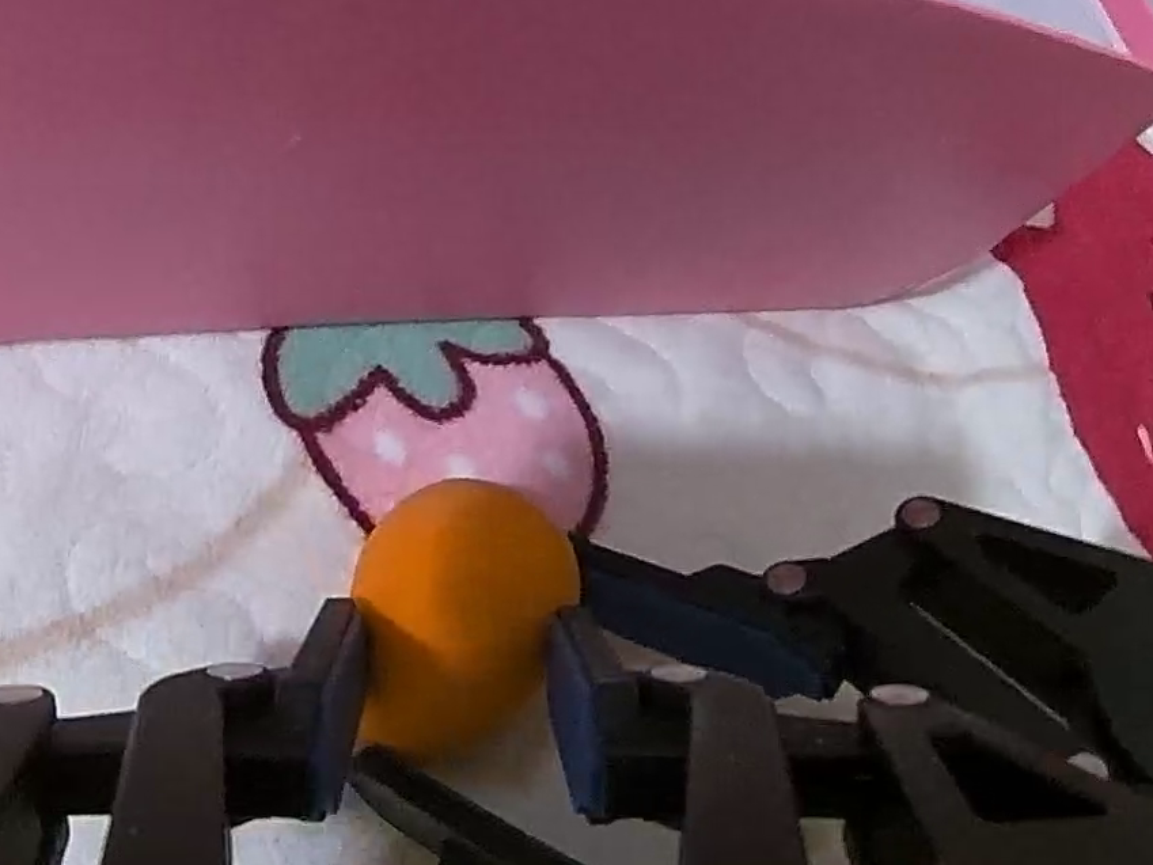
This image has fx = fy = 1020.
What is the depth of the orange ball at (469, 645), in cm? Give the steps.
Physical size ≈ 4.3 cm
Opposite edges: (460, 480), (475, 743)
Size in the image = sqrt((475 - 460)^2 + (743 - 480)^2) = 263 px
Distance from the camera = focal length * physical size / size in the image = 1020 * 4.3 / 263 = 16.7 cm
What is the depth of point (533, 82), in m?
0.139
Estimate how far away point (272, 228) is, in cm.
16.5
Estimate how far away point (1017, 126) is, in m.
0.172
